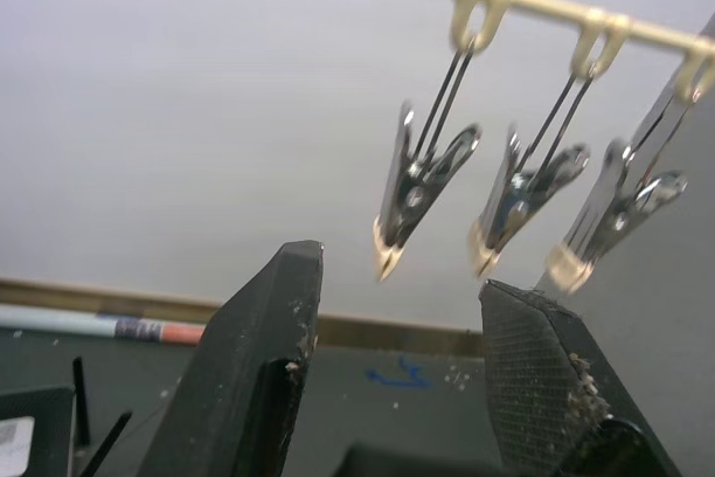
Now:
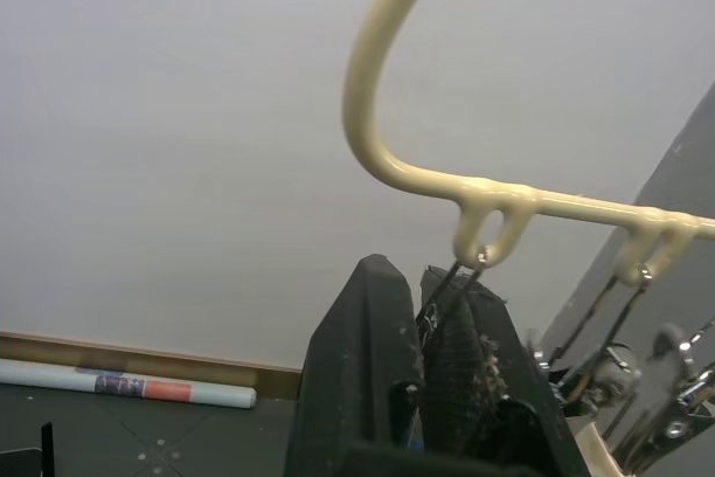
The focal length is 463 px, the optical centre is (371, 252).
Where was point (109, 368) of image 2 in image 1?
[126, 314]
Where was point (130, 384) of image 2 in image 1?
[147, 328]
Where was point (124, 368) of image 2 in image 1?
[141, 314]
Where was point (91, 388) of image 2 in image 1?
[111, 333]
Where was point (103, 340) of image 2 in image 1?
[120, 287]
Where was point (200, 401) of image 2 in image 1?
hidden
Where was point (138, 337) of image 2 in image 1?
[153, 283]
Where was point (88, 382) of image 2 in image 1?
[108, 328]
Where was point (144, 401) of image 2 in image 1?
[161, 345]
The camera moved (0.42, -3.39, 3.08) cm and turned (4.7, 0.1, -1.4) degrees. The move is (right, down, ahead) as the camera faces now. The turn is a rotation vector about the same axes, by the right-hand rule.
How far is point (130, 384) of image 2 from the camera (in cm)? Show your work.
In image 1: (147, 328)
Lens distortion: small
With the camera's turn undone = (147, 328) rotated by (-4.7, -0.1, 1.4) degrees = (140, 362)
Disparity in y = 362 - 384 = -22 px
Pixels from centre = 362 - 252 = 110 px
Depth = (focal length × move down - pixels from centre × move ahead) / disparity = (463 × (-3.39) - 110 × 3.08) / (-22) = (-1569.57 - 338.8) / (-22) = -1908.37 / (-22) = 86.7 cm
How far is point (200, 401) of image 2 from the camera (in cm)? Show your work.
In image 1: hidden, so can't triangulate
Estimated depth ≈ 89.8 cm
